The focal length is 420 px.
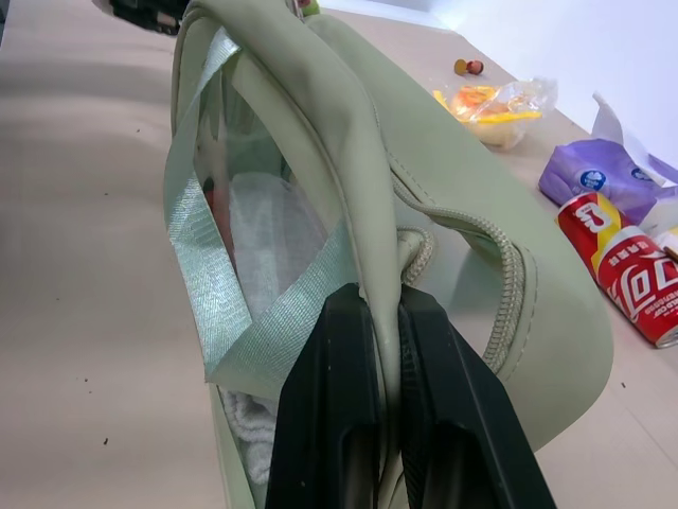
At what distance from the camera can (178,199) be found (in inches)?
7.12

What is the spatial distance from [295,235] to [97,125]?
0.862 feet

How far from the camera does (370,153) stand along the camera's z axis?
9.5cm

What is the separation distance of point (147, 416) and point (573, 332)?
18.7cm

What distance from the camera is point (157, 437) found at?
192 millimetres

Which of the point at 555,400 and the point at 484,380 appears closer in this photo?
the point at 484,380

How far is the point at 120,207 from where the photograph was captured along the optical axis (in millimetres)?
284

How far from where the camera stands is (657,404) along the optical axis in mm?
290

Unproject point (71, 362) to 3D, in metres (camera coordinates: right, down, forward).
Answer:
(-0.131, 0.053, 0.205)

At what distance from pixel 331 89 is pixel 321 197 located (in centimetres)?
2.8

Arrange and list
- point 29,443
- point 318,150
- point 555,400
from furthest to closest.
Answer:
point 29,443, point 318,150, point 555,400

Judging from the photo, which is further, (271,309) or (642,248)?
(642,248)

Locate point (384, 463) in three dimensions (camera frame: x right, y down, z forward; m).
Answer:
(0.008, 0.036, 0.072)

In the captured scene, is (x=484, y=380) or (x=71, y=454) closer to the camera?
(x=484, y=380)

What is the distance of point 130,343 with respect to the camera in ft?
0.72

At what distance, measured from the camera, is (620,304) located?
34.3 cm

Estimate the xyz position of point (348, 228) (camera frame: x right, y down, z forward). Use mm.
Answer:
(3, -6, 95)

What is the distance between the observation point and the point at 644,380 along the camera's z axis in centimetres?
30.3

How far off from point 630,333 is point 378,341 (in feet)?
1.15

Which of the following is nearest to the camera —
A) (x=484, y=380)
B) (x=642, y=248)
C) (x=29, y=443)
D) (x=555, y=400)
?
(x=484, y=380)

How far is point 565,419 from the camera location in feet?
0.30

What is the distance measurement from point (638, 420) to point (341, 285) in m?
0.29

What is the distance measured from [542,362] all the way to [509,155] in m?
0.49
